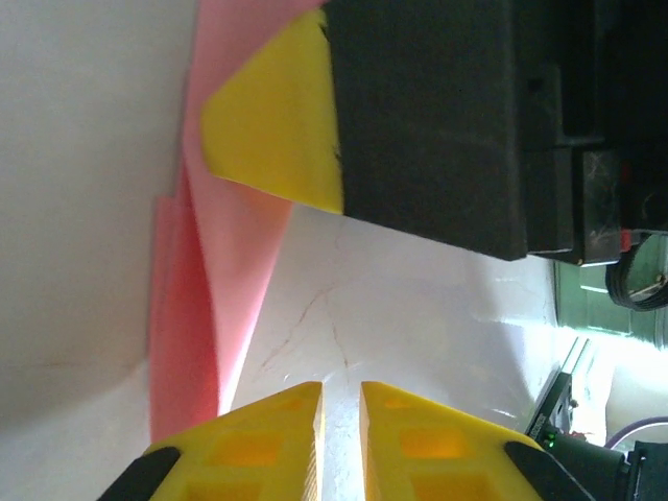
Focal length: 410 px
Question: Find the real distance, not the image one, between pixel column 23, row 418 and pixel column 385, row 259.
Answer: 14.0 cm

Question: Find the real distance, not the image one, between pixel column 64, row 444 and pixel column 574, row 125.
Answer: 13.7 cm

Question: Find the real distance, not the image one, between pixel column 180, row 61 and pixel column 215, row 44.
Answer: 1.4 cm

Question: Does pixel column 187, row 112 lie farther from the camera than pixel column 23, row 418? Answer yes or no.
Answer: yes

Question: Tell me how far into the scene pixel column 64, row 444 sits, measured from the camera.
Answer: 9.9 cm

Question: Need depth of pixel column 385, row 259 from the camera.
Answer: 19.0 cm

